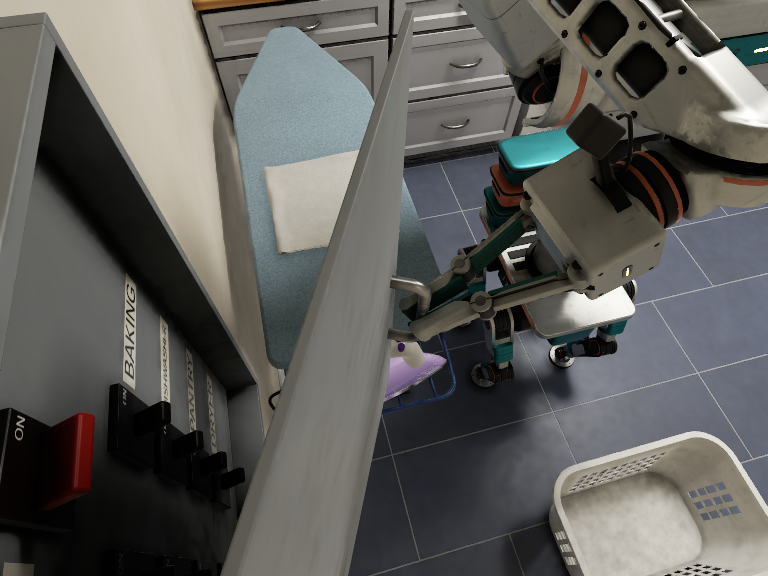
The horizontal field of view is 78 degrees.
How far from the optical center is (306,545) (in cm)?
18.6

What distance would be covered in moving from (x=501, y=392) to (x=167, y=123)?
1.43 m

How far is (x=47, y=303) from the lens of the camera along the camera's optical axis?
237 mm

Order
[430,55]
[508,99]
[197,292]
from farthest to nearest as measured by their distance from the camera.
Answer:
[508,99]
[430,55]
[197,292]

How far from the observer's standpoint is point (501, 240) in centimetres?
39.2

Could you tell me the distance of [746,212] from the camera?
2270 mm

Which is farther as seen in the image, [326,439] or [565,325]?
[565,325]

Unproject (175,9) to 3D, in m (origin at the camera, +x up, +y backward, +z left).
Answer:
(0.673, -1.151, 0.504)

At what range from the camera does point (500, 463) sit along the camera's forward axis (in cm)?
164.4

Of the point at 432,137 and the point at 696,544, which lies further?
the point at 432,137

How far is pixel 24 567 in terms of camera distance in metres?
0.18

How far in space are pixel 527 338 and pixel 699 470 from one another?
0.69 m

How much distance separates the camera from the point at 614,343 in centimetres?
157.0

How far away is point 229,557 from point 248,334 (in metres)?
1.15

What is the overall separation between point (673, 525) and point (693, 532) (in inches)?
2.44

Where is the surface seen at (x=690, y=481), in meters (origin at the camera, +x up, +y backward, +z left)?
(-0.630, -1.551, -0.998)

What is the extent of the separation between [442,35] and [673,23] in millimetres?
1605

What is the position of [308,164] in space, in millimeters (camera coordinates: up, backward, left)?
(300, -1158, 184)

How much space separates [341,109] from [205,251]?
59.8cm

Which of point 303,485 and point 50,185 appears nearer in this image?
point 303,485

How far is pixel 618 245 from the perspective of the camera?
1.092ft

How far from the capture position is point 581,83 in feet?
2.28

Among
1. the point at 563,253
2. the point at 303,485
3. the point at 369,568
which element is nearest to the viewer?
the point at 303,485
